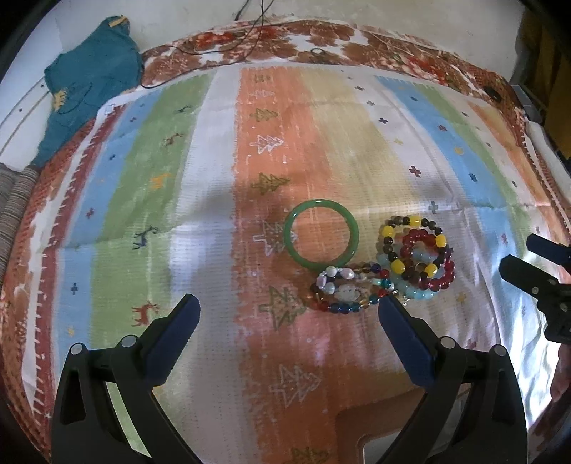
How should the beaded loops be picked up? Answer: Gently, one at a time, without tugging.
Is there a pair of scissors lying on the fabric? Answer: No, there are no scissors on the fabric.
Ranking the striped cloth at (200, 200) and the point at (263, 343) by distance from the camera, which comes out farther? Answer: The striped cloth at (200, 200)
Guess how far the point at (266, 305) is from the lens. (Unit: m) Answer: Roughly 0.181 metres
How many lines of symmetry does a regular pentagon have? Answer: Five.
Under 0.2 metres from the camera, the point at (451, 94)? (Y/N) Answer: N
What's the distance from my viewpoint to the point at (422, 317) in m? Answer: Roughly 0.176 metres
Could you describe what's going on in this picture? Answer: A striped, colourful cloth covers a surface, with a green ring and a cluster of beaded loops lying on it. Black gripper parts reach in from the bottom and right edges. A bunched-up teal fabric item sits at the upper left.
